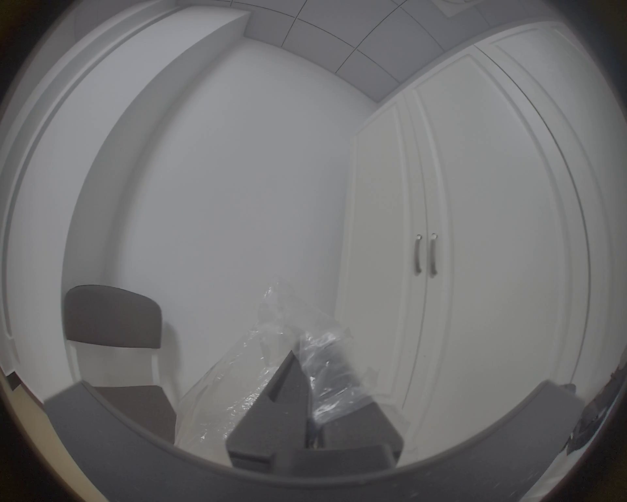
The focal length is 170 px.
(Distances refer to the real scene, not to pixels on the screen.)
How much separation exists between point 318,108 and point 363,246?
1.247m

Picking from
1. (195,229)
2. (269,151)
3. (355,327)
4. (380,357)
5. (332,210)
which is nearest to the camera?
(380,357)

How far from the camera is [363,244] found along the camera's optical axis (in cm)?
62.2

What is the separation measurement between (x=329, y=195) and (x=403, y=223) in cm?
67.1

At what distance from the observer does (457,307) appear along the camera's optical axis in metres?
0.307

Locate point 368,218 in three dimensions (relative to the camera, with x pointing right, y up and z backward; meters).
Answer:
(0.209, 0.128, -0.626)

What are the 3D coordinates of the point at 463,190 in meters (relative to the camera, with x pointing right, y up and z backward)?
(0.383, 0.156, -0.330)

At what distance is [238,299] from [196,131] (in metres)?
0.906

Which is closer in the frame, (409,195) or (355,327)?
(409,195)

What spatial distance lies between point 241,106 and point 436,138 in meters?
1.078

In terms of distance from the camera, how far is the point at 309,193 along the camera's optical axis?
0.994 m

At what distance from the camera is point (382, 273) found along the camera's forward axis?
0.519 m

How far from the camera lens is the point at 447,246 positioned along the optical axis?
358 millimetres

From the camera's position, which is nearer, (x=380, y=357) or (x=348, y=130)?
(x=380, y=357)

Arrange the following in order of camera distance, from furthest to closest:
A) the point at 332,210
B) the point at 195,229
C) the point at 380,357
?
the point at 332,210, the point at 195,229, the point at 380,357

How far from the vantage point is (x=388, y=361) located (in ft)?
1.379

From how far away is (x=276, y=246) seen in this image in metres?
0.860

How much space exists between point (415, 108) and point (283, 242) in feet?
2.685

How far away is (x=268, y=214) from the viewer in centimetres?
85.2

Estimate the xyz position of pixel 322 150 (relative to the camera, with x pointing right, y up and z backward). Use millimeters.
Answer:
(64, 709, -1083)

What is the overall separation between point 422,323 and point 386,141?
68.5cm

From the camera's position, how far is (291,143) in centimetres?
96.1

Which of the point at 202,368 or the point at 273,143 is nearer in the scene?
the point at 202,368
